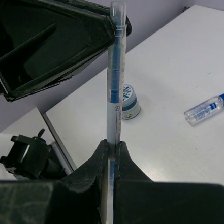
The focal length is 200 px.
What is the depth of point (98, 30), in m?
0.101
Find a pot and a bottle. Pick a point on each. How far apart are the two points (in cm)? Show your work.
Pot: at (129, 101), depth ~ 49.2 cm
Bottle: at (207, 107), depth ~ 44.9 cm
Difference across the image ~ 17.5 cm
Depth difference = 49.2 - 44.9 = 4.3 cm
Straight-line distance = sqrt(difference across the image**2 + depth difference**2) = sqrt(17.5**2 + 4.3**2) = 18.0 cm
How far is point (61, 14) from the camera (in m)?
0.108
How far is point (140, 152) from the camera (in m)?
0.469
